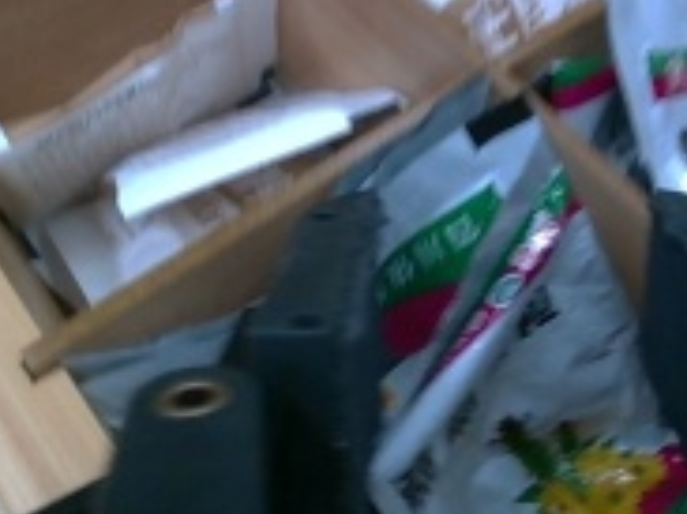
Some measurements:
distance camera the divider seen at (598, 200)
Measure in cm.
10.6
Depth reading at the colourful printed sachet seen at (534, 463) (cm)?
10.6
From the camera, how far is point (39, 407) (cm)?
9.7
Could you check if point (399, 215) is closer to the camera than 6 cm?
no
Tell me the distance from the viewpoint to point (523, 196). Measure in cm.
10.8
